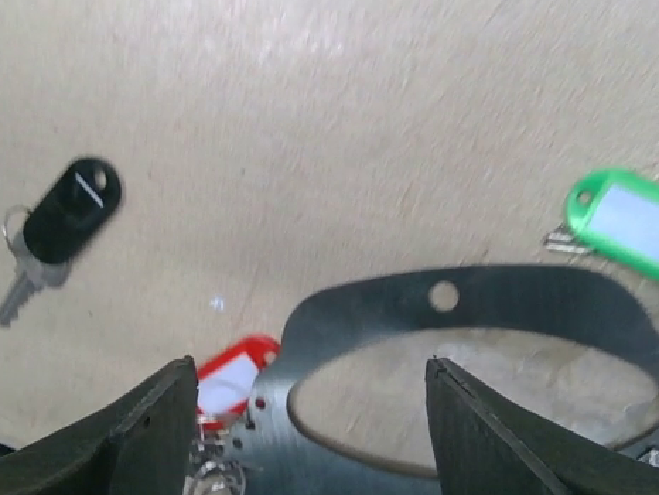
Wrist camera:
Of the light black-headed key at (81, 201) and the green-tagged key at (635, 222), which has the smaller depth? green-tagged key
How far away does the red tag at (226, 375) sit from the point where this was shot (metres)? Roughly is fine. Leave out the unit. 0.22
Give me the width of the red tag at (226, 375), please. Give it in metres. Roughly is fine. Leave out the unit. 0.02
